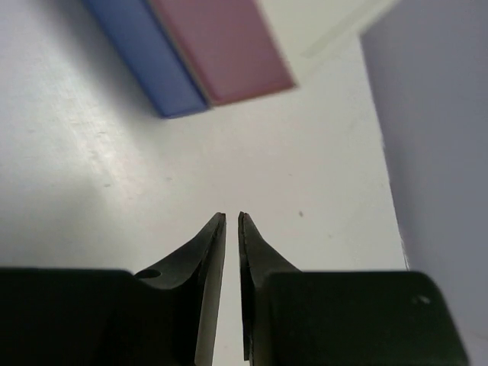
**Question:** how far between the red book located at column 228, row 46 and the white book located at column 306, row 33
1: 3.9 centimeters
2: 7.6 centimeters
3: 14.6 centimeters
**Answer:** 1

